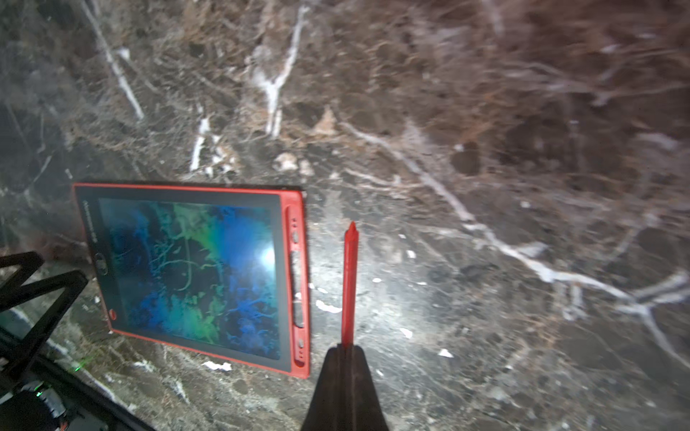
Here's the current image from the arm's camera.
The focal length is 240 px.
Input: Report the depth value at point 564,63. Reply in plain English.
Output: It's roughly 11.6 centimeters from the lens.
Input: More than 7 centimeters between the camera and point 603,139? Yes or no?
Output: Yes
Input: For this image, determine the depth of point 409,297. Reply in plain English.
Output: 16.3 centimeters, roughly.
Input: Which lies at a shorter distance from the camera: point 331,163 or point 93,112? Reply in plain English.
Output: Point 331,163 is nearer.
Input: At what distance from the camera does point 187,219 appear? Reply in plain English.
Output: Depth: 19.4 centimeters.
